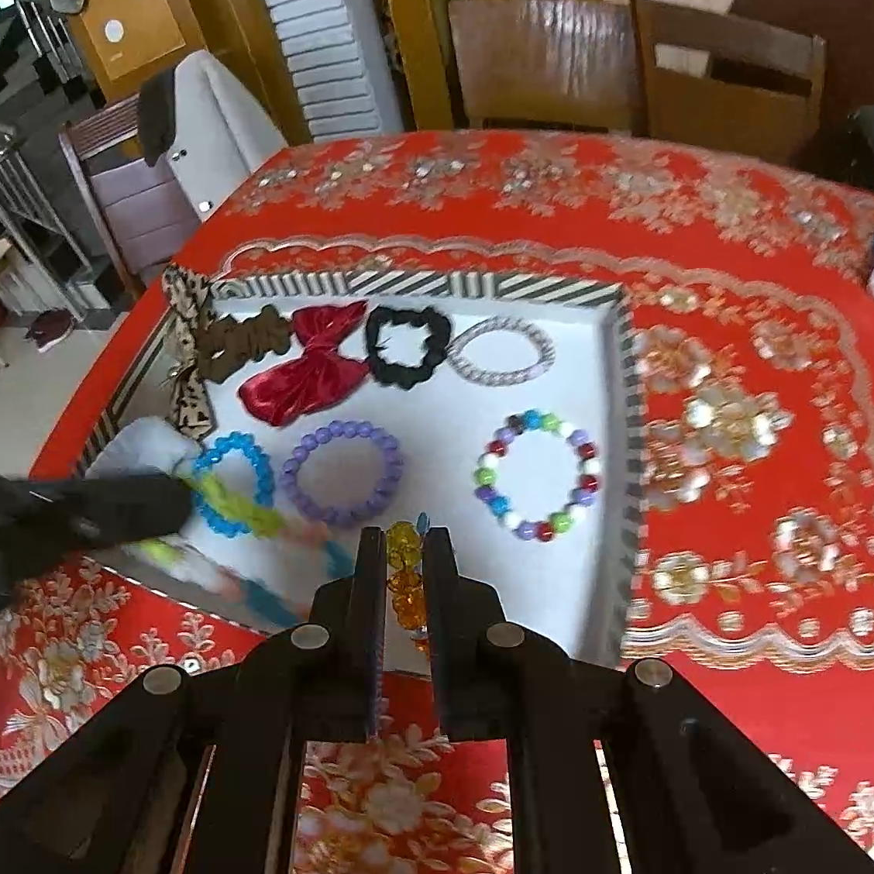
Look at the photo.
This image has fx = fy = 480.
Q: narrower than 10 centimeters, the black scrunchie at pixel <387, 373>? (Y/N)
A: Y
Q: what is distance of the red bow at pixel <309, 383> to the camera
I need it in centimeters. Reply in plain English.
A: Depth: 28.1 centimeters.
